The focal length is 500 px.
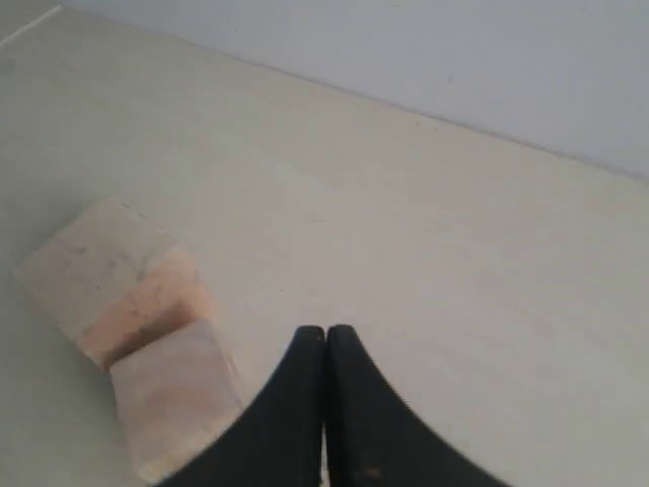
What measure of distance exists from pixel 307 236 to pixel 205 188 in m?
0.121

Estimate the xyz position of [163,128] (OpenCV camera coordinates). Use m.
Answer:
(-0.171, -0.102, 0.538)

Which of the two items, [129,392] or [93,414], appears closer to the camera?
[129,392]

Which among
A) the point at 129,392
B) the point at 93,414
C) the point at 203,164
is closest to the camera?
the point at 129,392

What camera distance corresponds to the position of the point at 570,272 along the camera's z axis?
0.353 m

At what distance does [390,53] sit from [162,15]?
340 mm

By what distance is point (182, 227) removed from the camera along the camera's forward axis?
0.442 m

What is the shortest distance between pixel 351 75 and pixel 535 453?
36.5 centimetres

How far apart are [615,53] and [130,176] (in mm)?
421

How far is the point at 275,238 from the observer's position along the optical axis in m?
0.416

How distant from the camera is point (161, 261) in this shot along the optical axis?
0.300 metres

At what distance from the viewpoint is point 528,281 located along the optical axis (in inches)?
13.91

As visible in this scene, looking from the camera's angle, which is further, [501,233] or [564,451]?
[501,233]

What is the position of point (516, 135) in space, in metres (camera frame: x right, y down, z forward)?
(0.164, -0.075, 0.427)

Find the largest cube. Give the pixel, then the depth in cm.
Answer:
[86,270], 30.3 cm

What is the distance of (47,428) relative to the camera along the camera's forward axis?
348 mm

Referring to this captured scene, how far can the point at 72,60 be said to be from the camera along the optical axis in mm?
662

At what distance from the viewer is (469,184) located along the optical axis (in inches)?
16.55
